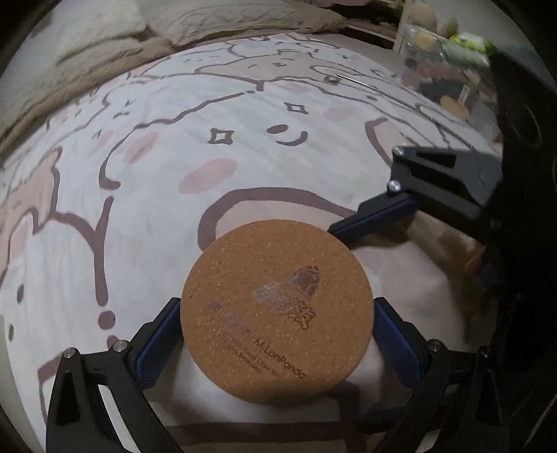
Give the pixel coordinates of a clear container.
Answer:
(428, 70)

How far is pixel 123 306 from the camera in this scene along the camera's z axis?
0.095 meters

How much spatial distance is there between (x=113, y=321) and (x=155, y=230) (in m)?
0.064

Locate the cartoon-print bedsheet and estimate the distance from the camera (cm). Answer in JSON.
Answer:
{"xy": [174, 157], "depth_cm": 15.8}

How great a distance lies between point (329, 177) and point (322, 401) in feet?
0.475

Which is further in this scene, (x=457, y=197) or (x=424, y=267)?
(x=424, y=267)

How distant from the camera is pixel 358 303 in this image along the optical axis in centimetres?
9.6

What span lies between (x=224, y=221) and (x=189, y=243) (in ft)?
0.081

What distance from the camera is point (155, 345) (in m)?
0.071

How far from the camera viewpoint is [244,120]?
0.627ft

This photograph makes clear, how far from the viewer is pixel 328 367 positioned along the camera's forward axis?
8.1 centimetres

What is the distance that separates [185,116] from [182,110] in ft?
0.067

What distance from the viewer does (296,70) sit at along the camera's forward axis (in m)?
0.314

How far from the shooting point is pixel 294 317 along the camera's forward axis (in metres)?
0.093

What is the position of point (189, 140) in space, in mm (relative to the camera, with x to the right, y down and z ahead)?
(-81, -91, 171)

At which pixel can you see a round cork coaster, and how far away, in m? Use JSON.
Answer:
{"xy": [279, 310], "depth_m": 0.094}

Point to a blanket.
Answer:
(104, 45)

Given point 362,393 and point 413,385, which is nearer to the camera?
point 413,385

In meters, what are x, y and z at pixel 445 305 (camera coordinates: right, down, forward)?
(0.111, 0.044, 0.103)

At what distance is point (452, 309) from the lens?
3.97 inches

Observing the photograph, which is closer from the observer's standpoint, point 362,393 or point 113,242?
point 362,393
